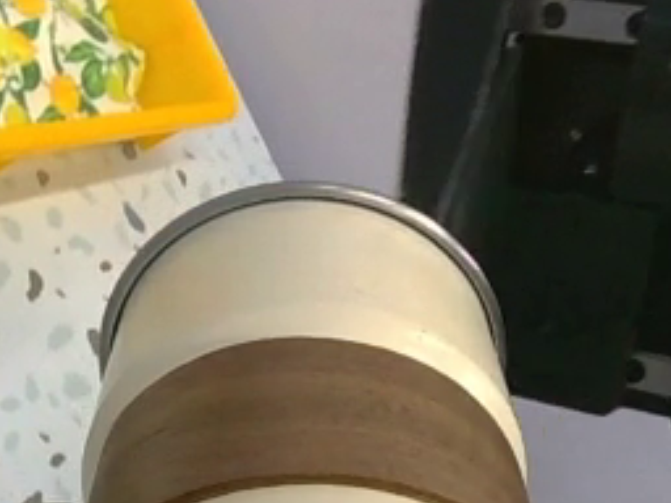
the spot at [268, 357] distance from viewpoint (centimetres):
13.4
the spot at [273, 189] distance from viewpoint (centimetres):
17.7
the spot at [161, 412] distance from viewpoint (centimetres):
13.3
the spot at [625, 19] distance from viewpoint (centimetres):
23.2
